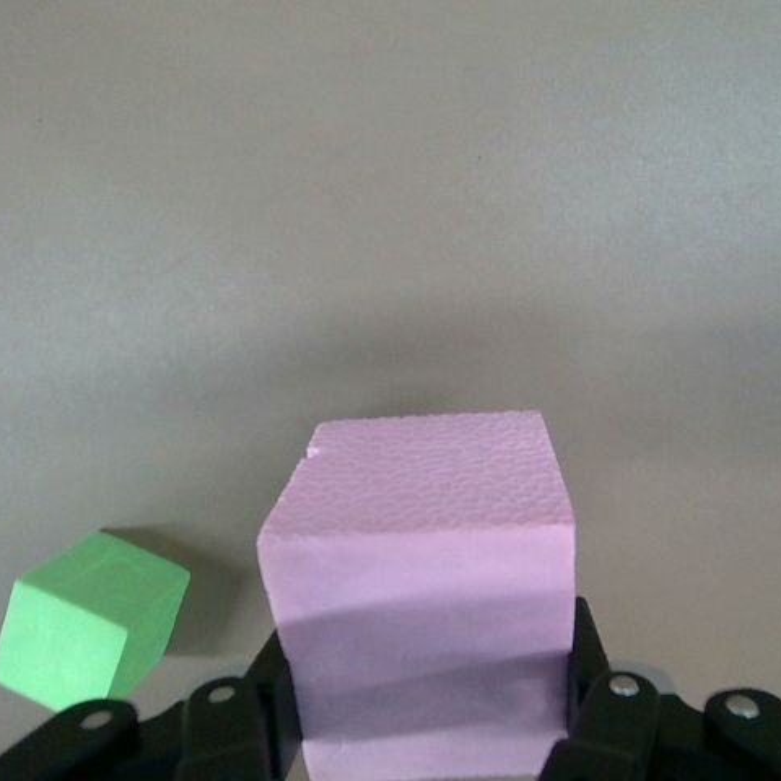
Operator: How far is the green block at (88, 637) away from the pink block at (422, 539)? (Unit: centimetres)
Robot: It's about 27.4cm.
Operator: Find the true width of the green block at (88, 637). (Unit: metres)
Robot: I'd estimate 0.088m.
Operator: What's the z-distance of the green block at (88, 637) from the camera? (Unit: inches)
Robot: Close to 11.8in.
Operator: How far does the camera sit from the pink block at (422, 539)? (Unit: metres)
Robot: Around 0.112m.
